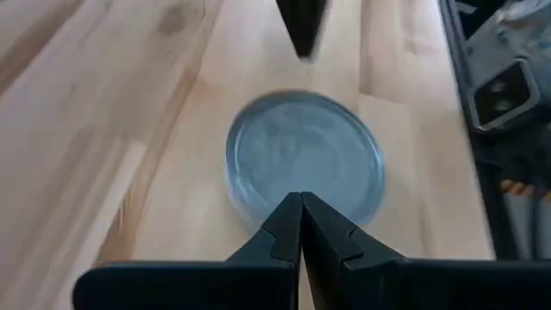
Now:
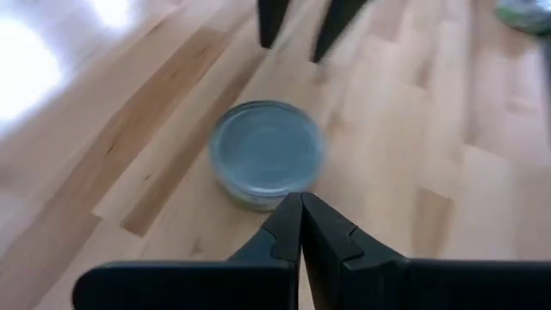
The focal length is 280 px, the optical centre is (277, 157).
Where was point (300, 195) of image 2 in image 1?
on the gripper
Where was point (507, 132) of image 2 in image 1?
[407, 74]
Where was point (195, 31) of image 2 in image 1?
out of view
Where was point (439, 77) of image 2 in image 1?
[329, 16]
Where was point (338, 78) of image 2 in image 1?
[195, 24]
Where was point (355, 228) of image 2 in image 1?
on the gripper
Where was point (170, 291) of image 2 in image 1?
on the gripper
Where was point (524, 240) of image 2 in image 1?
[431, 201]
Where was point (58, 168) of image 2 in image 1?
out of view
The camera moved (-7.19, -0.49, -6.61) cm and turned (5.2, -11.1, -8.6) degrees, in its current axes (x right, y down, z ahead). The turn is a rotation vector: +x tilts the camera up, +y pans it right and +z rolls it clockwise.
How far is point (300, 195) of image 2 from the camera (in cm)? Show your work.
In image 1: it moves with the camera, so can't triangulate
Depth ≈ 10.0 cm
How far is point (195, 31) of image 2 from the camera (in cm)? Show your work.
In image 1: out of view, so can't triangulate
Depth ≈ 31.5 cm
